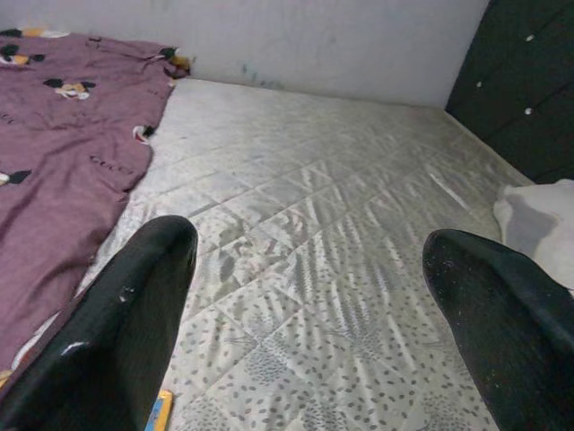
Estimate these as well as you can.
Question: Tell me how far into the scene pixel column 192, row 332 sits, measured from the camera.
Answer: Maybe 50.7 cm.

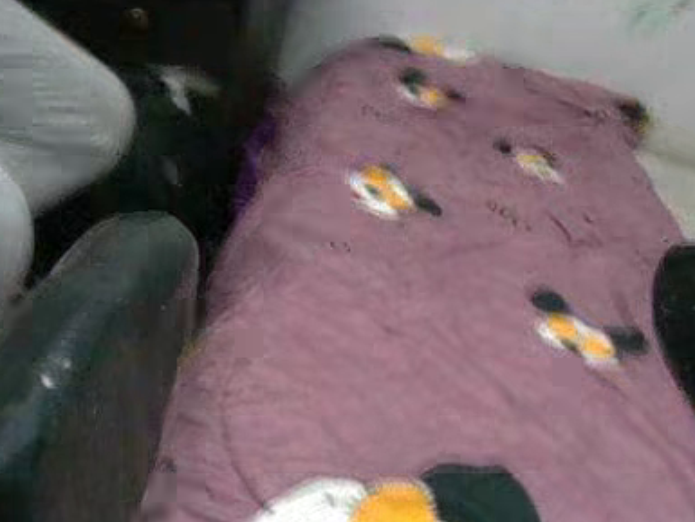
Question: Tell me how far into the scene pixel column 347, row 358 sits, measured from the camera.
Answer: Maybe 67.8 cm.

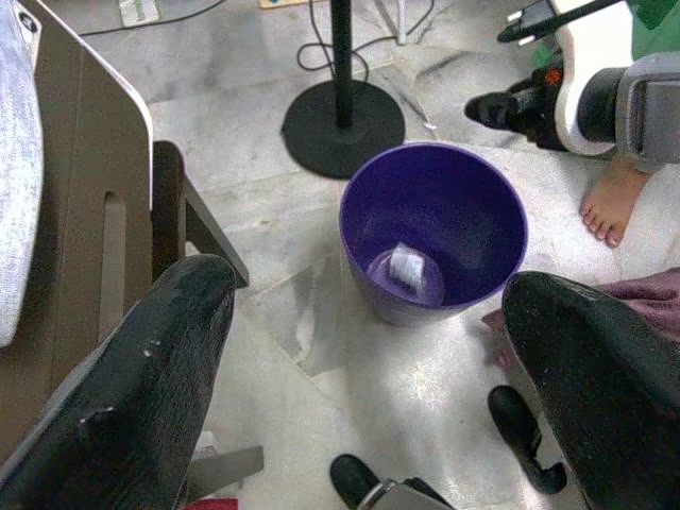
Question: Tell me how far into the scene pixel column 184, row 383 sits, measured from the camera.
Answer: Maybe 7.1 cm.

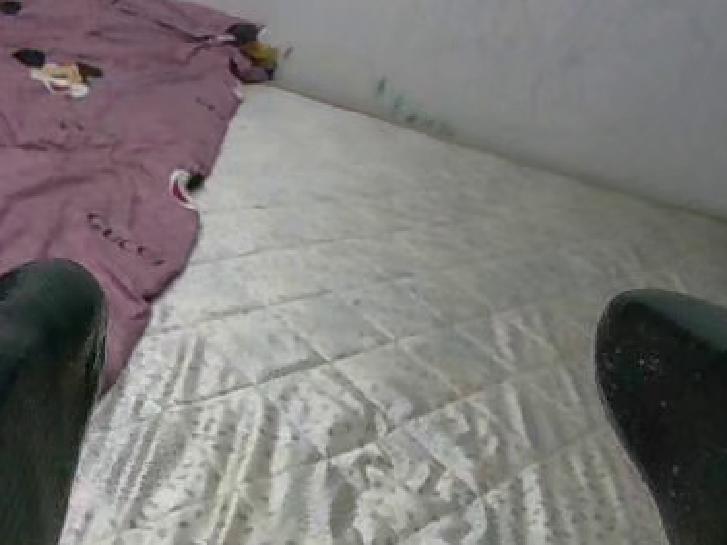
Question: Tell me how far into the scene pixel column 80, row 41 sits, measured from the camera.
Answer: Maybe 120.0 cm.

